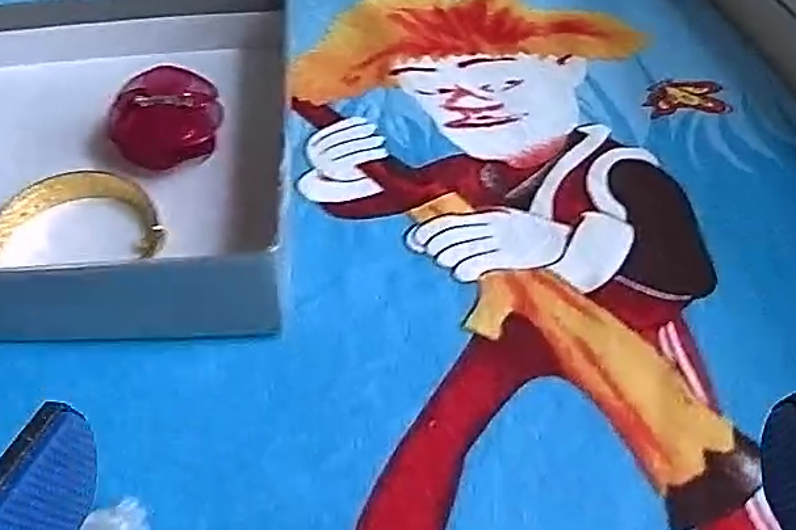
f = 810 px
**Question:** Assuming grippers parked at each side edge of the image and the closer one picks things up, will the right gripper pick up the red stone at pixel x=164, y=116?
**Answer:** no

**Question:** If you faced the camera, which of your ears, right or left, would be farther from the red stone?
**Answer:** left

